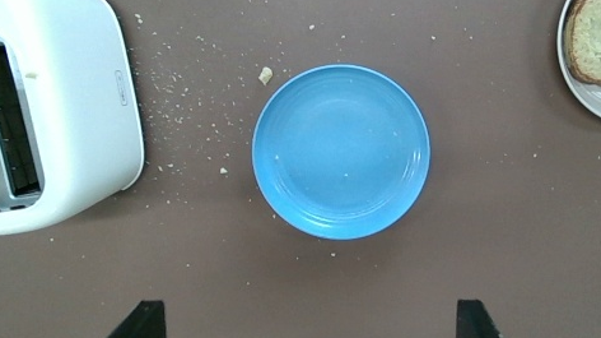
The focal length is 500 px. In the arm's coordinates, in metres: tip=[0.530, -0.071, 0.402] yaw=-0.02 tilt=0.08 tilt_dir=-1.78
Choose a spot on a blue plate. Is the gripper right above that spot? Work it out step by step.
Blue plate: at (341, 143)
Spot straight below the gripper: (340, 121)
Gap right in the picture ≈ 0.002 m
Gap up in the picture ≈ -0.026 m
Picture right, in the arm's axes = (cos(yaw), sin(yaw)) = (cos(-0.02), sin(-0.02)) = (1.000, -0.020)
Picture up, in the arm's axes = (-sin(yaw), cos(yaw)) = (0.020, 1.000)
Move = gap right × picture right + gap up × picture up = 0.002 × (1.000, -0.020) + (-0.026) × (0.020, 1.000) = (0.001, -0.026) m
New position = tip + move = (0.530, -0.071) + (0.001, -0.026) = (0.531, -0.097) m
Length of the move = √(0.001² + (-0.026)²) = 0.026 m
Lined up (within 0.02 m)? 0.026 ≥ 0.02, so no
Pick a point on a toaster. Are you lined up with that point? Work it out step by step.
Toaster: at (36, 47)
Spot straight below the gripper: (340, 121)
Gap right in the picture ≈ -0.242 m
Gap up in the picture ≈ 0.090 m
Picture right, in the arm's axes = (cos(yaw), sin(yaw)) = (cos(-0.02), sin(-0.02)) = (1.000, -0.020)
Picture up, in the arm's axes = (-sin(yaw), cos(yaw)) = (0.020, 1.000)
Move = gap right × picture right + gap up × picture up = -0.242 × (1.000, -0.020) + 0.090 × (0.020, 1.000) = (-0.240, 0.095) m
New position = tip + move = (0.530, -0.071) + (-0.240, 0.095) = (0.290, 0.024) m
Length of the move = √((-0.240)² + 0.095²) = 0.258 m
Lined up (within 0.02 m)? 0.258 ≥ 0.02, so no
